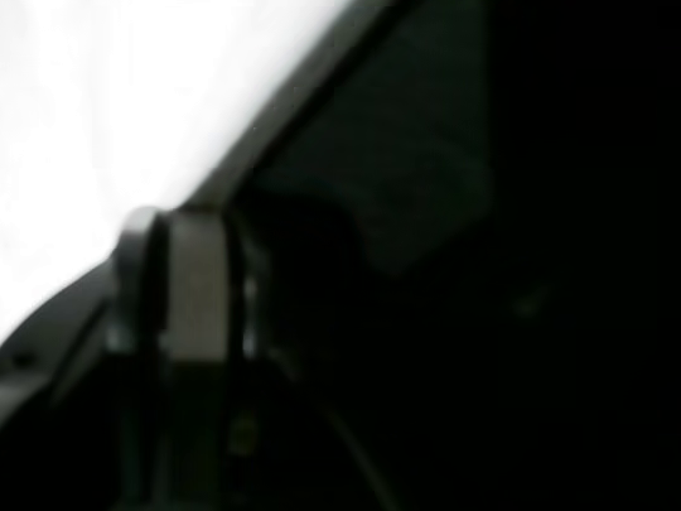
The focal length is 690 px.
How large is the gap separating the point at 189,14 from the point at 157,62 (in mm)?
12

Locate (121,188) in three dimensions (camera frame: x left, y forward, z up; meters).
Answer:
(0.044, 0.134, 0.014)

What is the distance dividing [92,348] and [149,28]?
0.205 feet

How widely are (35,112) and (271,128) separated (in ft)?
0.22

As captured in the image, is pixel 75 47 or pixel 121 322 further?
pixel 75 47

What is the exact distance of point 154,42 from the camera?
0.390 ft

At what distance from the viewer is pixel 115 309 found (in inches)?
3.52

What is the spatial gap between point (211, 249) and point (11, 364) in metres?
0.03

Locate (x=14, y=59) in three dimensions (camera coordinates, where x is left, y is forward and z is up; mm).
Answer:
(72, 145, 44)

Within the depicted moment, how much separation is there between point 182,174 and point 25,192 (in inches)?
2.23

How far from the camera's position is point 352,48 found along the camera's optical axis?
3.92 inches

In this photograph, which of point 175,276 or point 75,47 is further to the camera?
point 75,47

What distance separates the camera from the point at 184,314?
9.3 cm

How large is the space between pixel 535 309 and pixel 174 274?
0.05 metres

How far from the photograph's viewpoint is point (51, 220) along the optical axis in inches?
5.99

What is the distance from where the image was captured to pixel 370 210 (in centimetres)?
10.5

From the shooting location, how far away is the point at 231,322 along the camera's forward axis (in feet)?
0.31

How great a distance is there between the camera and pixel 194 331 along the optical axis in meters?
0.09

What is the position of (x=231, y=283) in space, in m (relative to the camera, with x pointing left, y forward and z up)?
(0.016, 0.096, -0.004)

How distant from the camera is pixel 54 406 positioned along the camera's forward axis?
0.07 m
